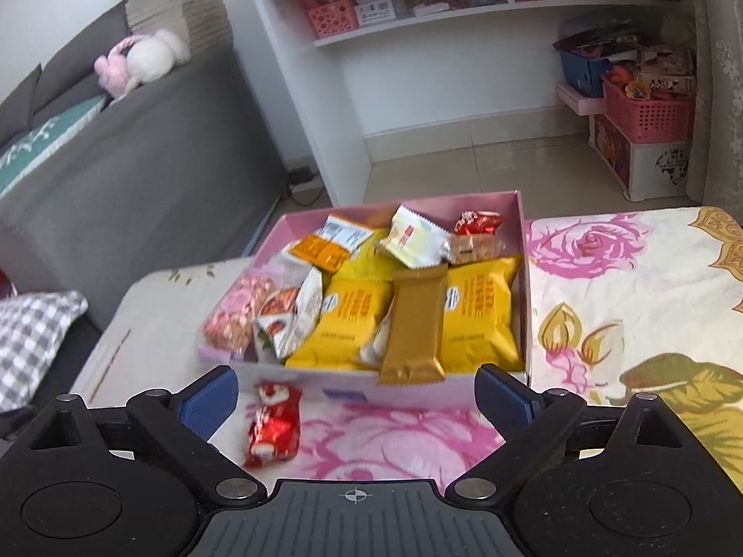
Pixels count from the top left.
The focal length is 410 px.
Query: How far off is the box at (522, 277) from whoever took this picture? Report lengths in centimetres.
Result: Roughly 28.1 centimetres.
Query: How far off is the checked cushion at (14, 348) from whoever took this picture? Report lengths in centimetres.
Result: Roughly 38.9 centimetres.
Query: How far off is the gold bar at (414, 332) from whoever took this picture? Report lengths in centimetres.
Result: Roughly 25.6 centimetres.
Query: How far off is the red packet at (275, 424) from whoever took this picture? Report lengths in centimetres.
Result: Roughly 27.0 centimetres.
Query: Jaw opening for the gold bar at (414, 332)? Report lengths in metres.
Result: The gold bar at (414, 332): about 0.035 metres.
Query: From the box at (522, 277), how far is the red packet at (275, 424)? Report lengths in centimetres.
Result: roughly 20.7 centimetres
